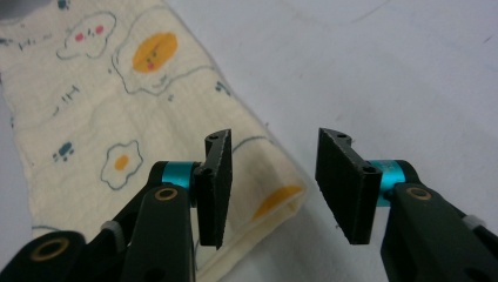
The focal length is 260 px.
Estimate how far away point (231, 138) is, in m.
0.123
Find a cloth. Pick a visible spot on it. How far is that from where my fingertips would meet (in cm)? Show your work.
Where the fingertips would meet: pixel (269, 155), depth ≈ 11.2 cm
Cloth: pixel (118, 93), depth ≈ 17.5 cm
Forward = object depth − fingertip depth = 17.5 − 11.2 = 6.3 cm
Right of the fingertips ≈ -9.9 cm
Down from the fingertips ≈ -3.9 cm
Distance = √(forward² + right² + down²) = √(6.3² + (-9.9)² + (-3.9)²) = 12.4 cm
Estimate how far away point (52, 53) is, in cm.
21.6
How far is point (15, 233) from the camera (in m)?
0.155
